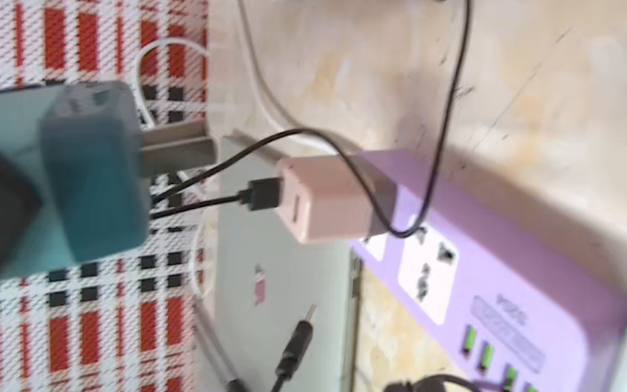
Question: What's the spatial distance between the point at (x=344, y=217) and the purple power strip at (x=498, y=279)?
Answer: ~0.071 m

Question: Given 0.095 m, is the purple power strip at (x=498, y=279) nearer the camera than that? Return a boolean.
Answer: False

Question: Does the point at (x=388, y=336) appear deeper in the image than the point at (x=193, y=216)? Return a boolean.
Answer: False

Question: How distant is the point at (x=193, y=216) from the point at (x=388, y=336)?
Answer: ~0.529 m

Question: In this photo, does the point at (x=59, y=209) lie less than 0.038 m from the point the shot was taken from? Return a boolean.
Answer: False

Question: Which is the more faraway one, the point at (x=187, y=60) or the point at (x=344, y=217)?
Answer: The point at (x=187, y=60)

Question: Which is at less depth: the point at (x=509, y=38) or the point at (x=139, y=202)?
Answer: The point at (x=139, y=202)

